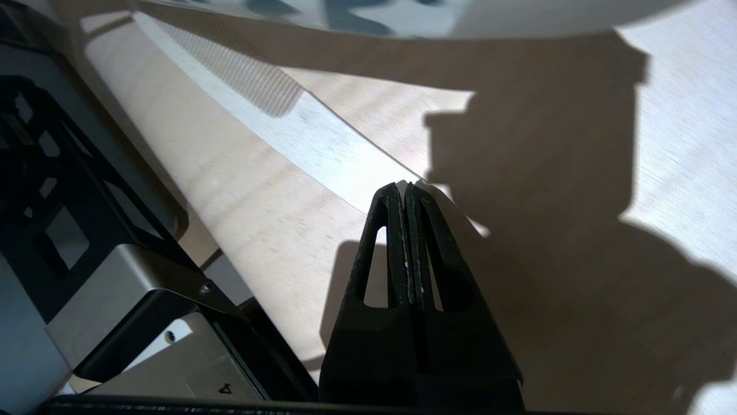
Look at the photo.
Please report how much more distance separates the camera from the spot at (309,191) than from the spot at (556,306).
[A] 1 centimetre [B] 3 centimetres [C] 6 centimetres
[B] 3 centimetres
Tell me which of the spot at (225,181) and the spot at (611,371) sits nearer to the lens.
[A] the spot at (611,371) [B] the spot at (225,181)
[A] the spot at (611,371)
What's the depth to the spot at (71,275)?
[A] 22 centimetres [B] 34 centimetres
[B] 34 centimetres
Which has more distance from the camera: the spot at (559,169) or the spot at (112,343)?
[A] the spot at (112,343) [B] the spot at (559,169)
[A] the spot at (112,343)
Q: distance between the spot at (611,371) and the spot at (71,275)?
[A] 42 centimetres [B] 20 centimetres [C] 9 centimetres
[A] 42 centimetres
Quick check: how far is the spot at (112,343) from the spot at (559,169)?
[A] 83 centimetres [B] 18 centimetres [C] 38 centimetres [D] 178 centimetres
[C] 38 centimetres
How far does the spot at (556,306) sit from the spot at (309,191)?
[A] 10 centimetres [B] 6 centimetres [C] 16 centimetres
[A] 10 centimetres
